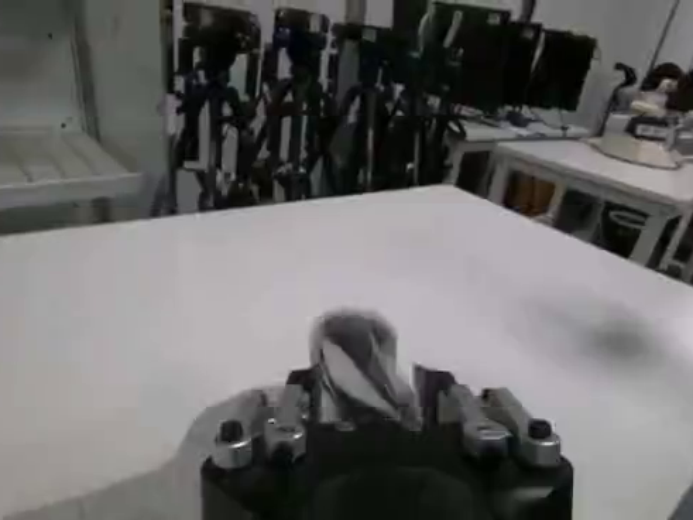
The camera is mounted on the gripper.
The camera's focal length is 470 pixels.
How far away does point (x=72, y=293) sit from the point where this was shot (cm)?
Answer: 43.5
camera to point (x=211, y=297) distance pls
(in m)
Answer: 0.463
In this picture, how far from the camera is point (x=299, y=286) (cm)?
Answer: 50.8
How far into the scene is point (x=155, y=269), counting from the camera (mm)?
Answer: 497
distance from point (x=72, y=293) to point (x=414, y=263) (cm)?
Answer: 38.5
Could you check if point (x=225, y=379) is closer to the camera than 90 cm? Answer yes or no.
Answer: yes
